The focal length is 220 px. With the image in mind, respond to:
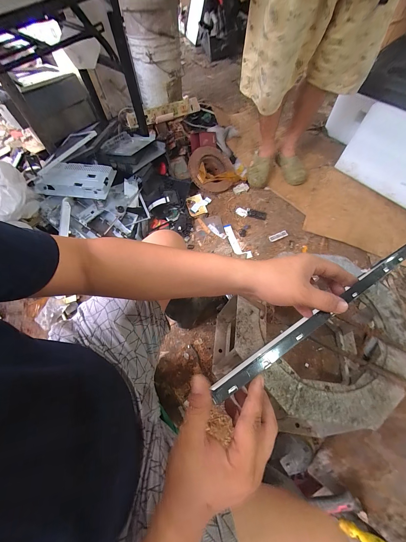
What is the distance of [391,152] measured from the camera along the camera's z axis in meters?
1.046

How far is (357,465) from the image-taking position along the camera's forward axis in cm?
60.1

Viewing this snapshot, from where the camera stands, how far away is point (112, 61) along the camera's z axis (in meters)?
0.946

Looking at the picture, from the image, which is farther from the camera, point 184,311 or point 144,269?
point 184,311

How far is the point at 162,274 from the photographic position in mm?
282

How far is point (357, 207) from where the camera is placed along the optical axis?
1.083 m

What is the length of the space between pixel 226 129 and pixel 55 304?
1.219 meters

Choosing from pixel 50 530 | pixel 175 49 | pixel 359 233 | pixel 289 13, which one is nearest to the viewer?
pixel 50 530

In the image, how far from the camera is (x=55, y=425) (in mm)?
220

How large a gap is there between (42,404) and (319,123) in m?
1.765

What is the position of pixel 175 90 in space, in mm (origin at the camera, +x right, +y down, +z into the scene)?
(-179, -1195, 1488)

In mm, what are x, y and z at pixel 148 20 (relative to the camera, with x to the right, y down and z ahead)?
(-280, -1276, 1148)

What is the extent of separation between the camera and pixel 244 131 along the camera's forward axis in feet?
4.519

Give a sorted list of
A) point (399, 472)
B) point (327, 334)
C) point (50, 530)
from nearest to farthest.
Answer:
1. point (50, 530)
2. point (399, 472)
3. point (327, 334)

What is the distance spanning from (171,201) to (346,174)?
0.934 metres

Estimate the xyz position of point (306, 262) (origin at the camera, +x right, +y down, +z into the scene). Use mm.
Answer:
(124, -11, 269)

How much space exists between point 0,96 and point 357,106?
1815 mm

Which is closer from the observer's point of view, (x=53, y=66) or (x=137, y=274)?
(x=137, y=274)

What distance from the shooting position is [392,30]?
1.534 meters

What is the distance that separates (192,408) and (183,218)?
3.285 feet

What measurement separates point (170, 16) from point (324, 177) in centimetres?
116.8

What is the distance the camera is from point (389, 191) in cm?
110.8

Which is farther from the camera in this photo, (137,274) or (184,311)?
(184,311)
